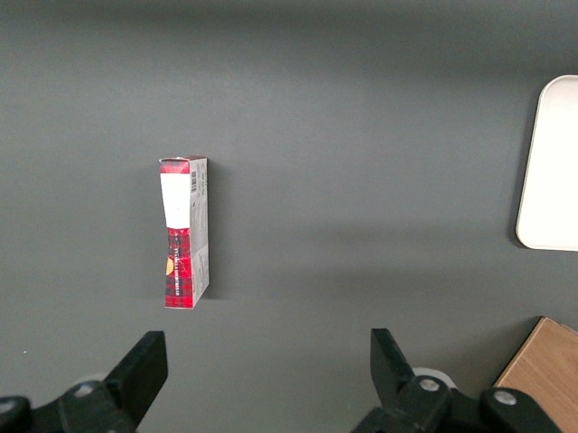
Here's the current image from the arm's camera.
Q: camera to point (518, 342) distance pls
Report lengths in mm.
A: I'd say 591mm.
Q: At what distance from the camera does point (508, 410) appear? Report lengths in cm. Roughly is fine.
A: Maybe 9cm.
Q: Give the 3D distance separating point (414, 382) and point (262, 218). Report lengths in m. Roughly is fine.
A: Best guess: 0.46m.
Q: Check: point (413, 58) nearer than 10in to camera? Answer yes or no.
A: No
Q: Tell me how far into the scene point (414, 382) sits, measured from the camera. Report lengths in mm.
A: I'd estimate 99mm.
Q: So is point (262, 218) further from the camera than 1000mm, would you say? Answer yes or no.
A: No
